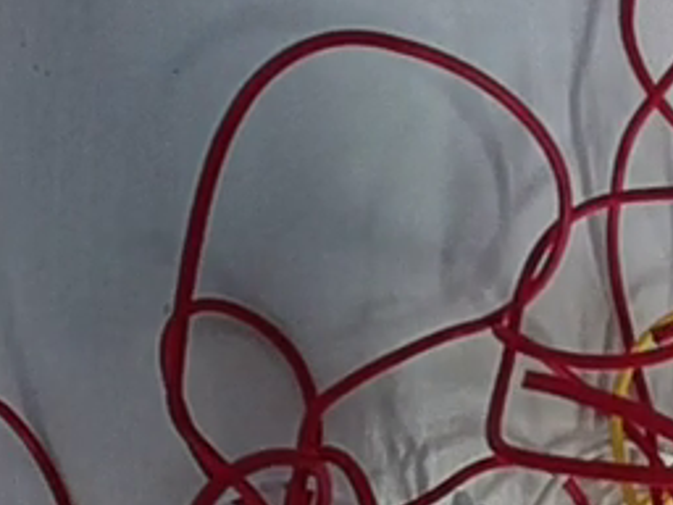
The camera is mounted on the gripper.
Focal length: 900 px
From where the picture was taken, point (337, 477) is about 13.2 cm away.
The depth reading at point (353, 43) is 13.2 cm.
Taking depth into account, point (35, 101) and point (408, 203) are 5.7 cm apart.
